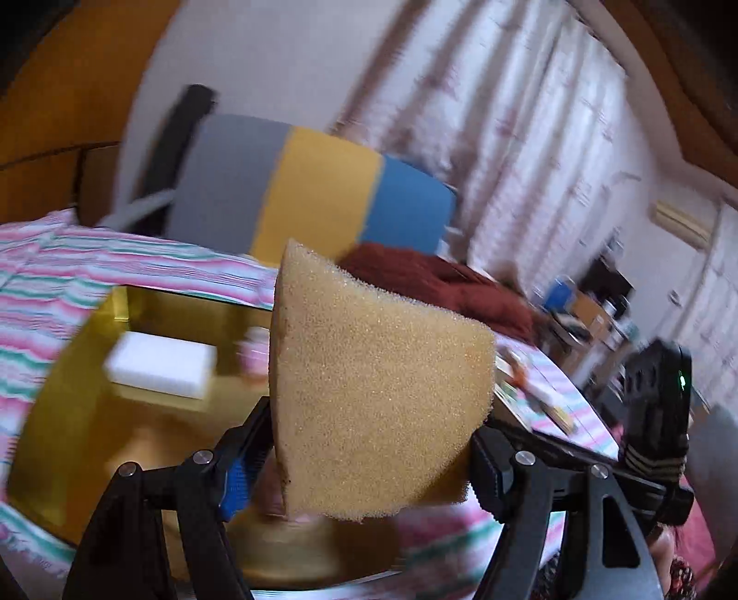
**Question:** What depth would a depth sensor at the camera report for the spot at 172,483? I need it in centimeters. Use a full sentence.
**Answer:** The distance from the camera to the spot at 172,483 is 6.2 cm.

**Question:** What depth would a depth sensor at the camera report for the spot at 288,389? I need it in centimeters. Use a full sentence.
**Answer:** The distance from the camera to the spot at 288,389 is 8.3 cm.

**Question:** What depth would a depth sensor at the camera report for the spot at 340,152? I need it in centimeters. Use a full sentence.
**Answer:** The distance from the camera to the spot at 340,152 is 92.4 cm.

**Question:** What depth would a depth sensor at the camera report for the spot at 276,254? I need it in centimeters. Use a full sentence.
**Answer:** The distance from the camera to the spot at 276,254 is 99.9 cm.

